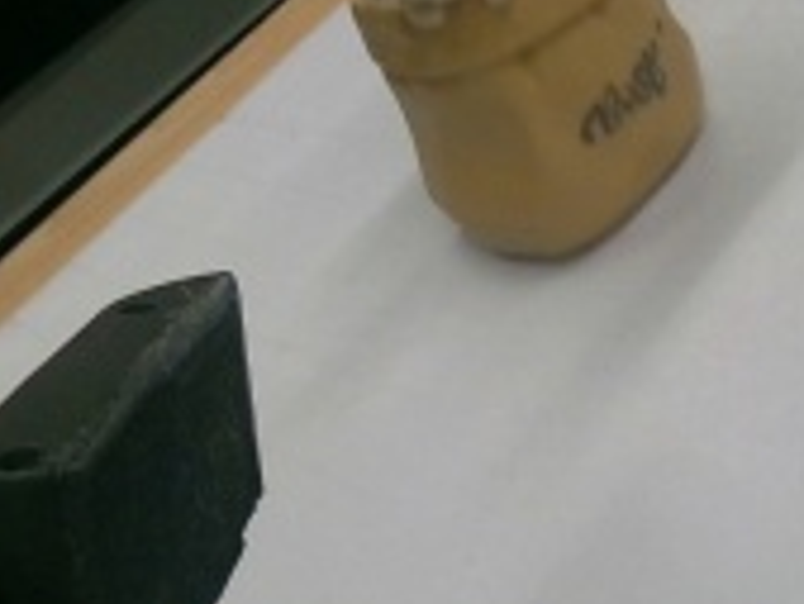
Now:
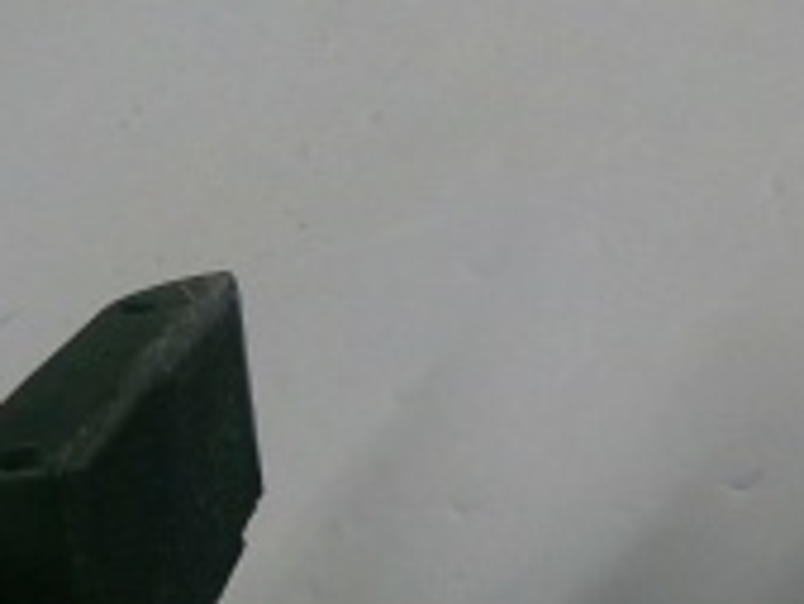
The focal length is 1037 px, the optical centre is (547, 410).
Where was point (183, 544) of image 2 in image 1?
on the gripper
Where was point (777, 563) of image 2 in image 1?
out of view
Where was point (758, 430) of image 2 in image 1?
out of view
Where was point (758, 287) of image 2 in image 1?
out of view
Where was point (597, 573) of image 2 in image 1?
out of view
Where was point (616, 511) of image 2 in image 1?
out of view
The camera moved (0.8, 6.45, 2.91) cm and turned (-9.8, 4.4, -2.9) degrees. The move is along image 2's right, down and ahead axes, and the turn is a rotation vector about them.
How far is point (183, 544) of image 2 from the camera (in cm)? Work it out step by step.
Same point in image 1: it moves with the camera, so can't triangulate
Depth ≈ 9.1 cm
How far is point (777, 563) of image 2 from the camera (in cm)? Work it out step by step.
Same point in image 1: out of view, so can't triangulate
Depth ≈ 12.0 cm
